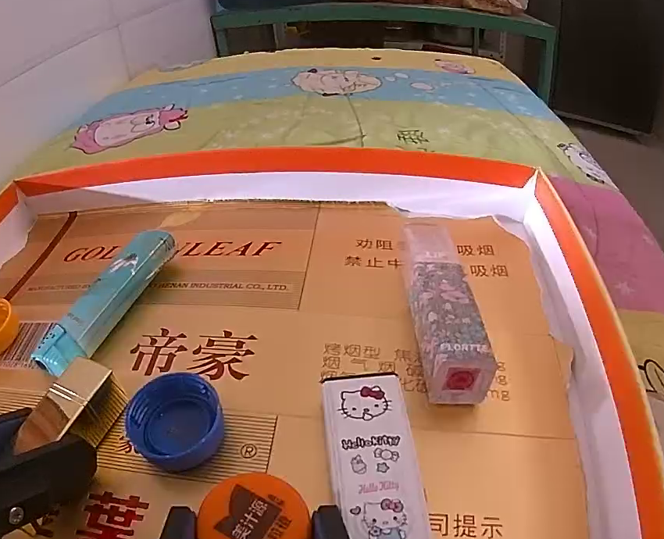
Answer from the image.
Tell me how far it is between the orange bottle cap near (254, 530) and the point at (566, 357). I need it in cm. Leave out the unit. 13.2
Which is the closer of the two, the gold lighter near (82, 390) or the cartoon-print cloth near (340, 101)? gold lighter
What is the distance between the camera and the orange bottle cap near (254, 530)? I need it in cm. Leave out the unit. 10.2
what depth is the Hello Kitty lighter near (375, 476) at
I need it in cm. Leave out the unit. 11.9
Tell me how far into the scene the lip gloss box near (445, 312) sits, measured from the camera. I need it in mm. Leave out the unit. 157
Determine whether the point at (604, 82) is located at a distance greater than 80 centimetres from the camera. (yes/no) Yes
